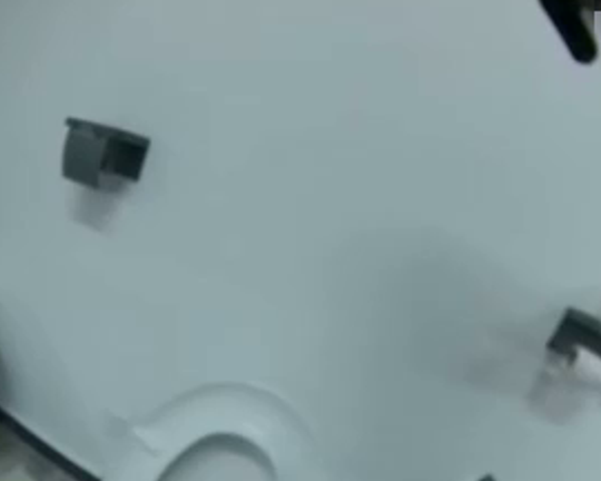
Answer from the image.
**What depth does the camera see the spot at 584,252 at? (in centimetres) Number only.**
54.9

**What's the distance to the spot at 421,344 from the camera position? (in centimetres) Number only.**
62.3

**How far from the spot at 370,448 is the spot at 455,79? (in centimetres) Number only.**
79.4

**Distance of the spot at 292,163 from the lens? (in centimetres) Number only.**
68.5

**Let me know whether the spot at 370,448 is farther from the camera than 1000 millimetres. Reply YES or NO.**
NO.

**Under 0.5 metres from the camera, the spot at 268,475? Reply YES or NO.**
YES.

